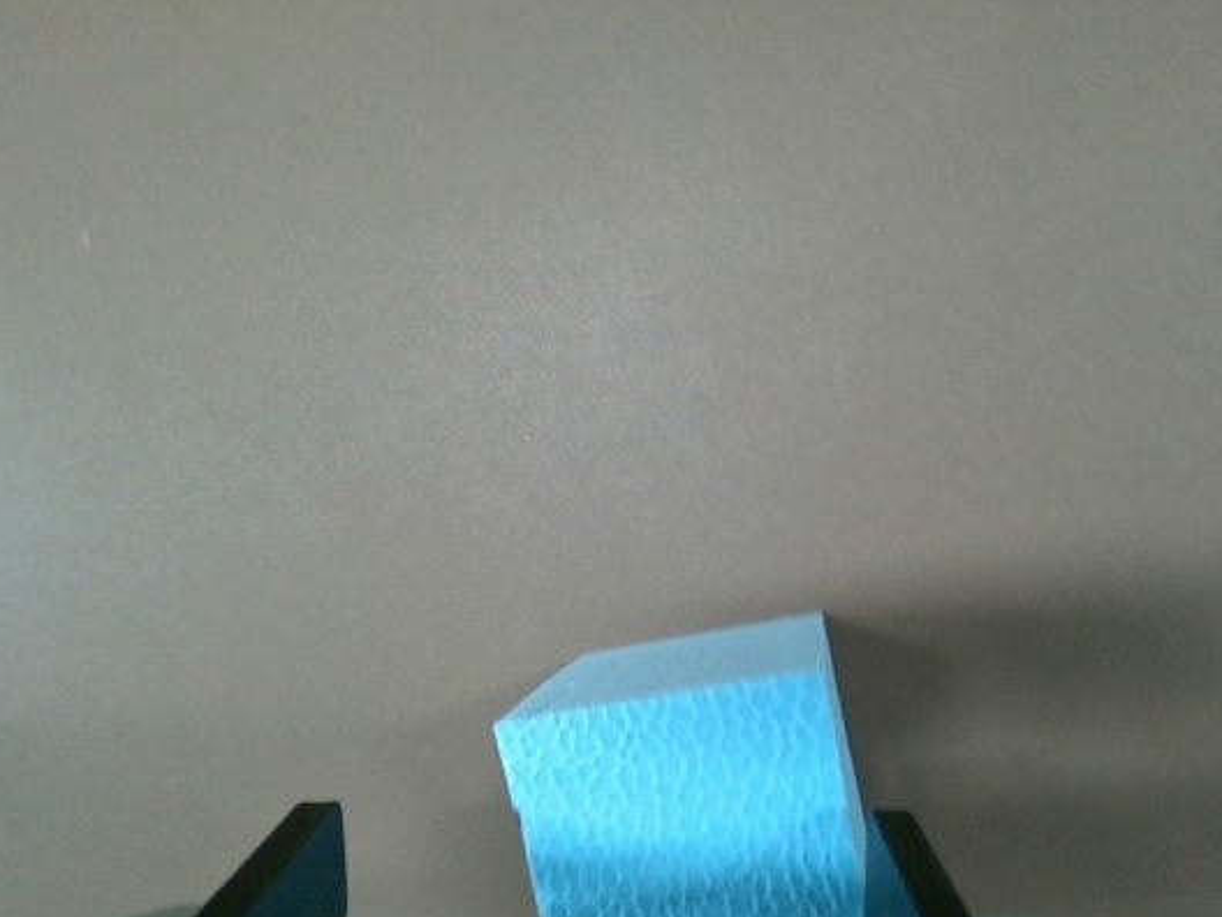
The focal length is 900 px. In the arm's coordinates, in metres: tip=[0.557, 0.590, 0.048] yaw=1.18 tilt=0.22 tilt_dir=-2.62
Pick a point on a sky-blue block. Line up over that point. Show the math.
Sky-blue block: at (679, 769)
Where the gripper would land: (613, 827)
Offset right in the image ≈ 0.014 m
Offset up in the image ≈ 0.013 m
Image right, in the arm's axes = (cos(yaw), sin(yaw)) = (cos(1.18), sin(1.18)) = (0.381, 0.925)
Image up, in the arm's axes = (-sin(yaw), cos(yaw)) = (-0.925, 0.381)
Move = offset right · image right + offset up · image up = 0.014 · (0.381, 0.925) + 0.013 · (-0.925, 0.381) = (-0.007, 0.018) m
Target = tip + move = (0.557, 0.590) + (-0.007, 0.018) = (0.550, 0.608) m
Distance to move = √((-0.007)² + 0.018²) = 0.019 m
Lined up before moving (within 0.02 m)? 0.019 < 0.02, so yes
